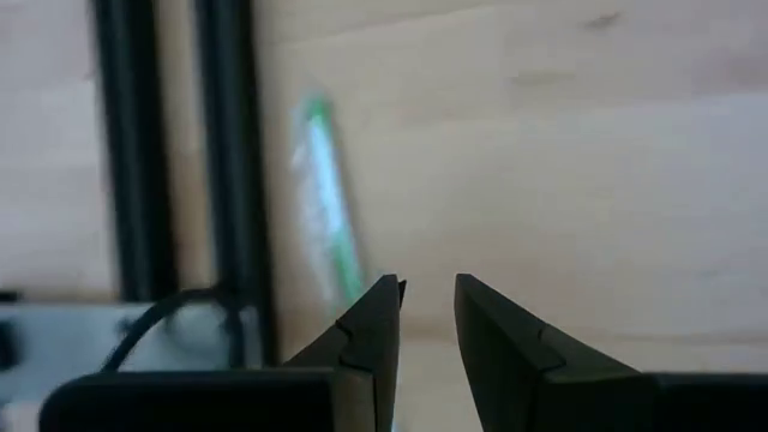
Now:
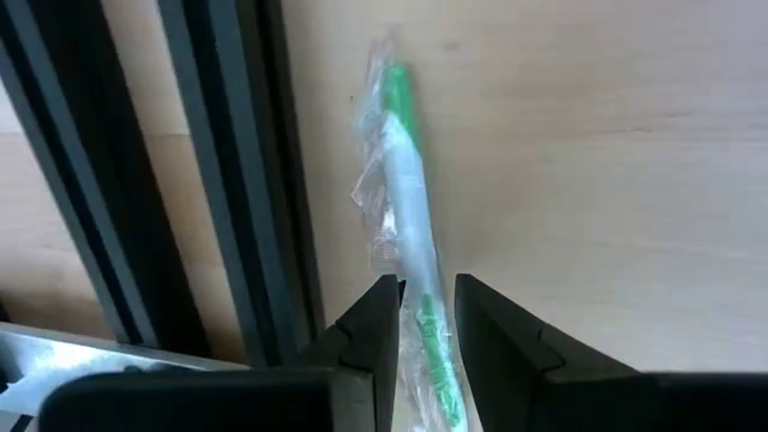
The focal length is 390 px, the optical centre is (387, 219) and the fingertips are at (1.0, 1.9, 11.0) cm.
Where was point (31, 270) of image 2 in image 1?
[58, 271]
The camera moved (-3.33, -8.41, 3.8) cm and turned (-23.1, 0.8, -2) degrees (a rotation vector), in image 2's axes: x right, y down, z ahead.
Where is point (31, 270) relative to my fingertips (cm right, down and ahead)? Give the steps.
Match in image 1: (58, 271)
Lens distortion: small
Without the rotation = (58, 271) rotated by (23.1, -0.8, 2) degrees = (38, 98)
Parallax in y = 98 - 270 = -172 px
Pixels from centre = 98 - 219 = -121 px
Depth = (focal length × move down - pixels from centre × move ahead) / parallax = (390 × (-8.41) - (-121) × 3.8) / (-172) = (-3279.9 - (-459.8)) / (-172) = -2820.1 / (-172) = 16.4 cm
Right of the camera ≈ -15.2 cm
Down from the camera ≈ 2.2 cm
Offset = (right, down, depth) - fingertips = (-15.2, 2.2, 16.4) - (1.0, 1.9, 11.0) = (-16.2, 0.3, 5.4) cm
Is that point where the fingertips would close? no
